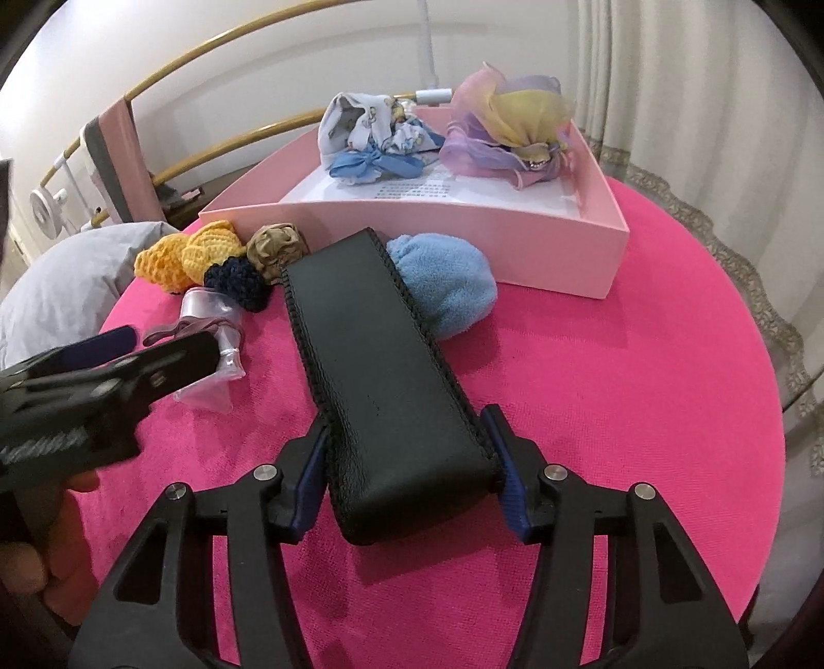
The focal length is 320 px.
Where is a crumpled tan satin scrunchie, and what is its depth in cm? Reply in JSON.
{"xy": [275, 247], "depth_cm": 16.3}
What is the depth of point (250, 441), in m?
0.126
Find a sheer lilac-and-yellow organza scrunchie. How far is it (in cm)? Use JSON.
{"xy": [504, 123], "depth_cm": 19.3}
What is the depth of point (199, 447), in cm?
12.5
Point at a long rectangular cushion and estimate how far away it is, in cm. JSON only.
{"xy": [381, 370], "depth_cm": 10.4}
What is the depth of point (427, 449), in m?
0.086
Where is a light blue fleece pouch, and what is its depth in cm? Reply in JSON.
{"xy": [443, 288], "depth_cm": 12.8}
